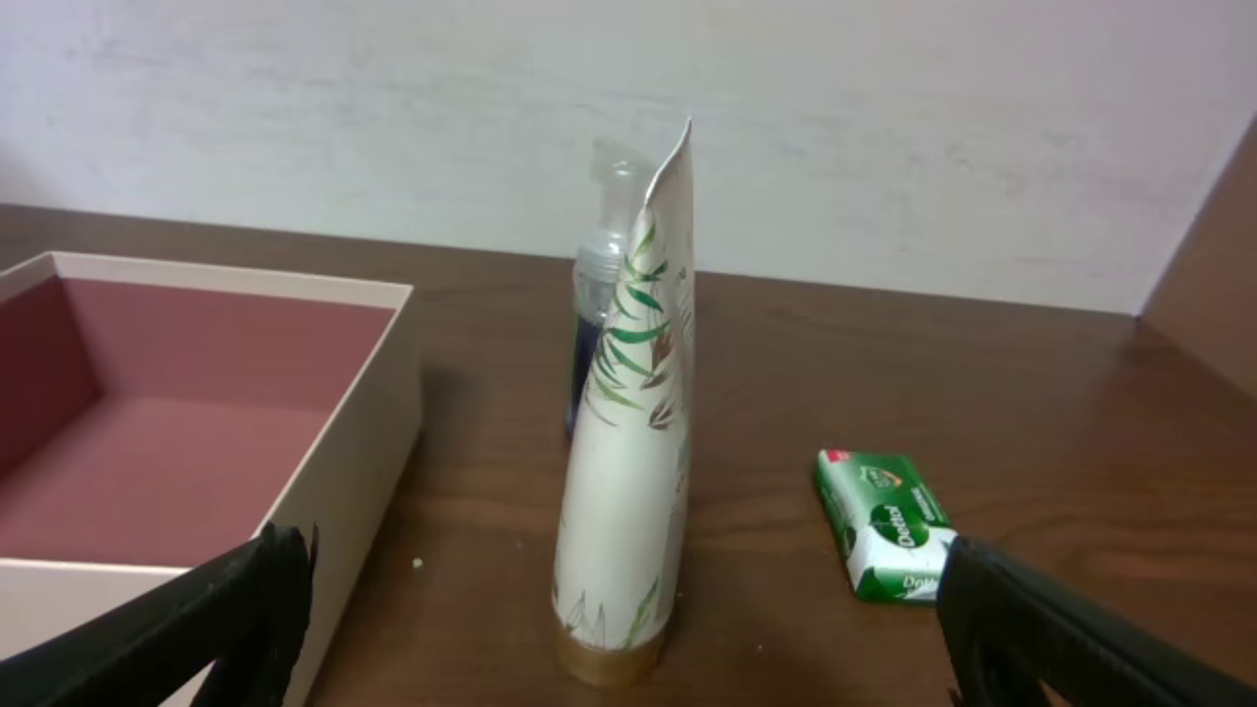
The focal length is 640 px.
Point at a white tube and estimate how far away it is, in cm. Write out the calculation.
Location: (625, 413)
Edge pixels: (585, 385), (693, 398)
Size in the image = √((693 - 585)² + (398 - 385)²) = 109 px
Real size ≈ 3.5 cm
Depth = focal length · real size / size in the image = 640 · 3.5 / 109 = 20.6 cm
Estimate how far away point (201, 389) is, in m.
0.367
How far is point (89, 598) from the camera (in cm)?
16.8
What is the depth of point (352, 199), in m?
0.586
